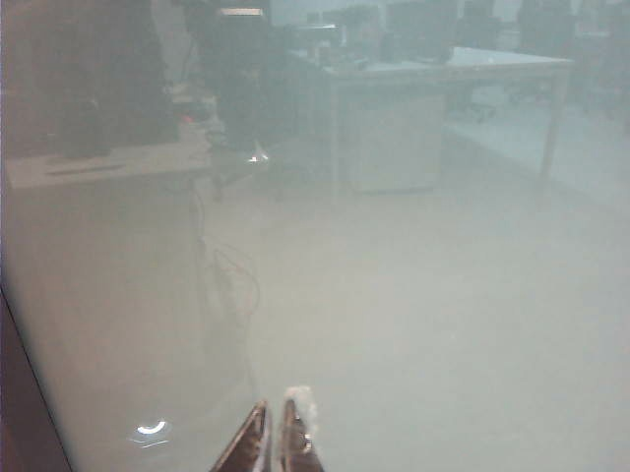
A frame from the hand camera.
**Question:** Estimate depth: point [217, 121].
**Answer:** Around 25.6cm

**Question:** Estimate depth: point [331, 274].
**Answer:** Around 30.9cm

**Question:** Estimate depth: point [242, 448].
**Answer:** Around 8.0cm

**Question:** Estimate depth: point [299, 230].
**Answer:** Around 29.3cm

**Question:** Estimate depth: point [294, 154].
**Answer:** Around 26.7cm

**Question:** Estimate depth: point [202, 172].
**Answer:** Around 27.0cm

